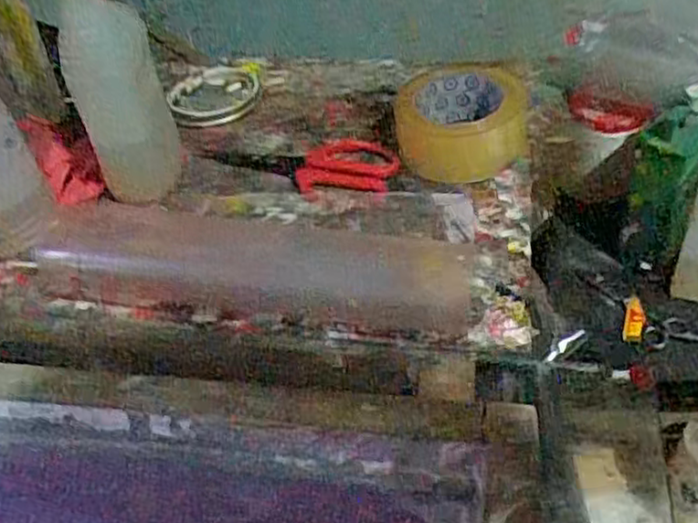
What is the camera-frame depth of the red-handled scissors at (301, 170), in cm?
66.9
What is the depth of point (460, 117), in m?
0.61
